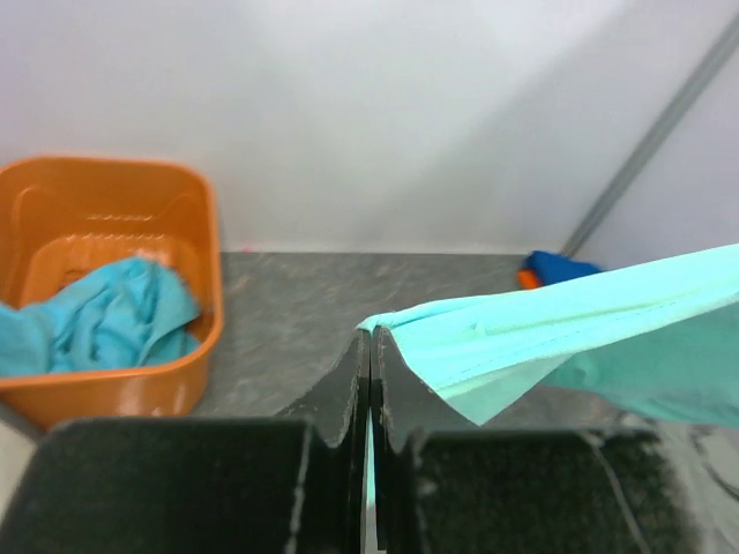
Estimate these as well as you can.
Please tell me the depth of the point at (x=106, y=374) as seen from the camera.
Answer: about 0.441 m
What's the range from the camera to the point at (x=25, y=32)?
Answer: about 0.527 m
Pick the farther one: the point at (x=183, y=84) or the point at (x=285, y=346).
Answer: the point at (x=285, y=346)
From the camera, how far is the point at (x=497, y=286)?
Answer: about 0.977 m
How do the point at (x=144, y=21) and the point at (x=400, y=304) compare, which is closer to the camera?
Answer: the point at (x=144, y=21)
